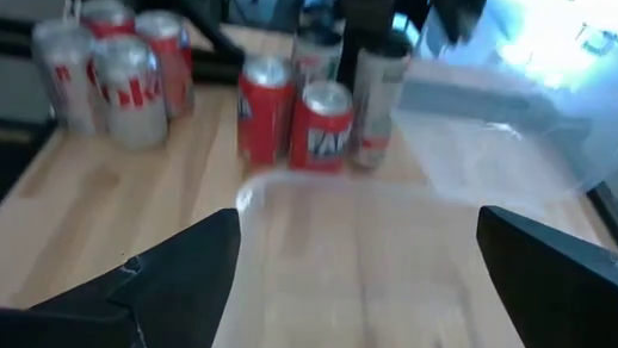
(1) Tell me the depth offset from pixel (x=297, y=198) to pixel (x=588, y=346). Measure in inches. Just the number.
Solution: -15.9
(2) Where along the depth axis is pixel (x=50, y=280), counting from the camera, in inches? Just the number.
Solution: 14.4
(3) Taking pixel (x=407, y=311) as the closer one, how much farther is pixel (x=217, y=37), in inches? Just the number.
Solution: 5.6
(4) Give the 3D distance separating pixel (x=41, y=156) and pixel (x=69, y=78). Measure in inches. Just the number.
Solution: 4.4
